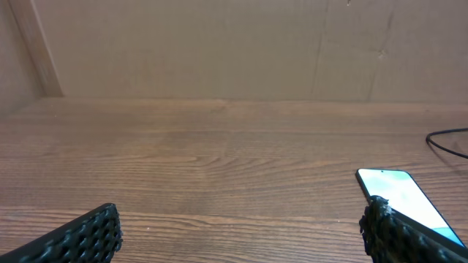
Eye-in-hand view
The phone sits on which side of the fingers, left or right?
right

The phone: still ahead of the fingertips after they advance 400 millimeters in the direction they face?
no

